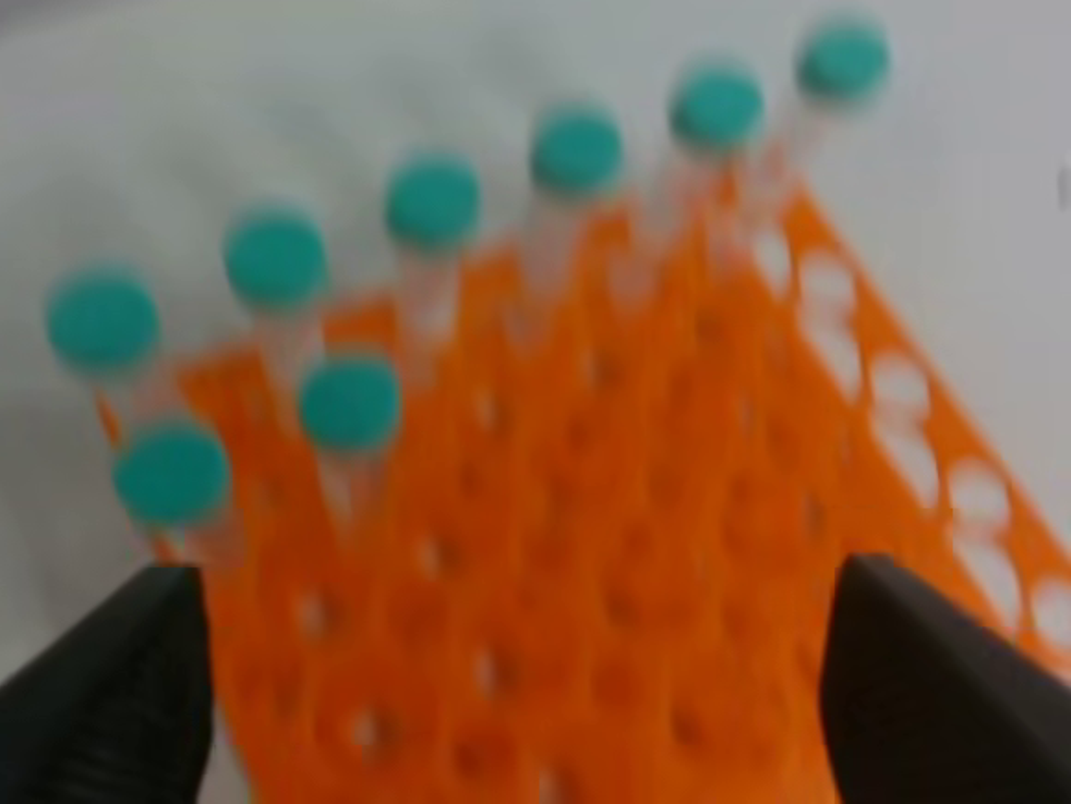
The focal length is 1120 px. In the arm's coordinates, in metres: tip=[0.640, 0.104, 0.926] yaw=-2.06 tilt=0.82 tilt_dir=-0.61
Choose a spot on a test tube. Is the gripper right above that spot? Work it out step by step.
Test tube: pixel (351, 398)
Spot straight below the gripper: (412, 765)
Error right in the image ≈ -0.019 m
Error up in the image ≈ 0.074 m
Image right, in the arm's axes = (cos(yaw), sin(yaw)) = (cos(-2.06), sin(-2.06)) = (-0.470, -0.883)
Image up, in the arm's axes = (-sin(yaw), cos(yaw)) = (0.883, -0.470)
Move = error right * image right + error up * image up = -0.019 * (-0.470, -0.883) + 0.074 * (0.883, -0.470) = (0.074, -0.018) m
New position = tip + move = (0.640, 0.104) + (0.074, -0.018) = (0.714, 0.086) m
Length of the move = sqrt(0.074^2 + (-0.018)^2) = 0.076 m
Lined up (within 0.02 m)? 0.076 >= 0.02, so no
